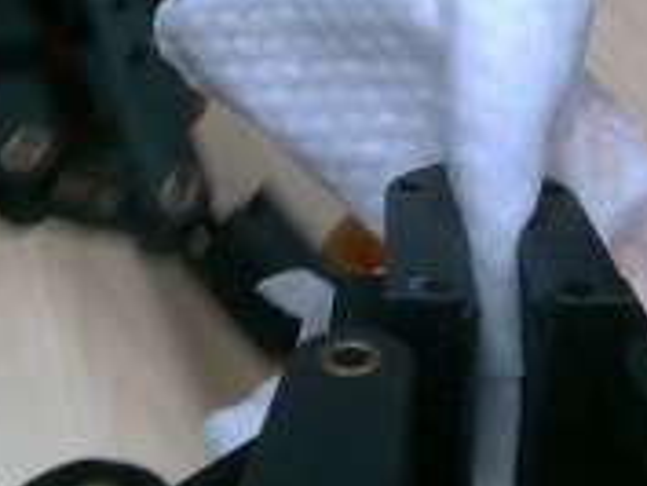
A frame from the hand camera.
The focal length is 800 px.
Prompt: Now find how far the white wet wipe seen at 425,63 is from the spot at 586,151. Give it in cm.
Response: Close to 3.3 centimeters.

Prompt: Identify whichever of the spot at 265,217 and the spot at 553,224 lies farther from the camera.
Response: My answer is the spot at 265,217.

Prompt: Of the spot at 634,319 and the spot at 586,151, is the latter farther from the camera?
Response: Yes

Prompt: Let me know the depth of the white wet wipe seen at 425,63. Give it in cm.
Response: Estimated at 9.5 centimeters.

